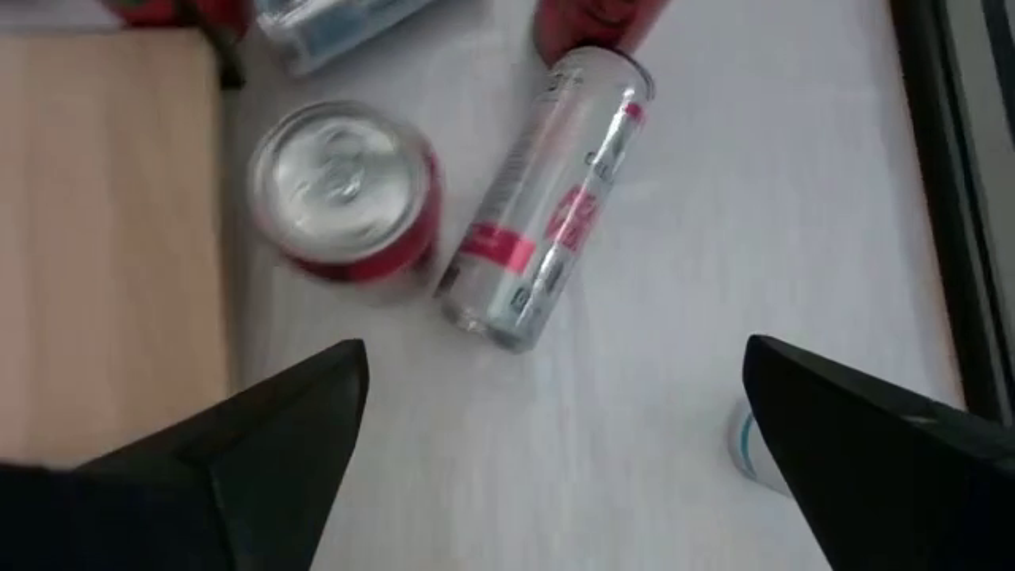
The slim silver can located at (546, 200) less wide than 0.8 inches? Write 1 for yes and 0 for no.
0
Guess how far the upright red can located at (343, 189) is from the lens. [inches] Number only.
6.5
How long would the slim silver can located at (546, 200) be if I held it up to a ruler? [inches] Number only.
6.2
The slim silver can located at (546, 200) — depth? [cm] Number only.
24.1
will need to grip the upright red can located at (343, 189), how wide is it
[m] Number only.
0.059
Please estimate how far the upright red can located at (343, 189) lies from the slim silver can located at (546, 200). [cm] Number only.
10.4
